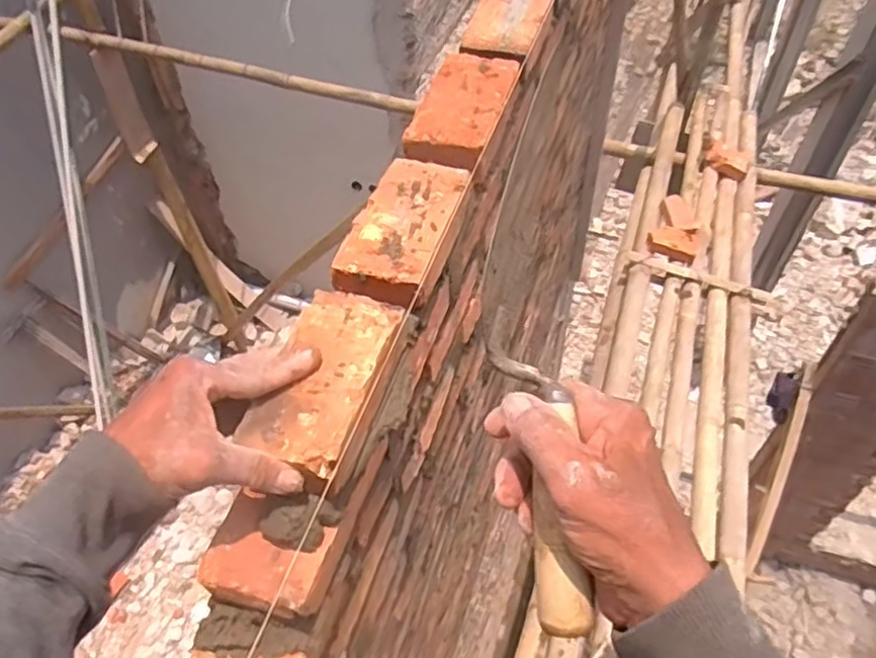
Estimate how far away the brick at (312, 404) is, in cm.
47.8
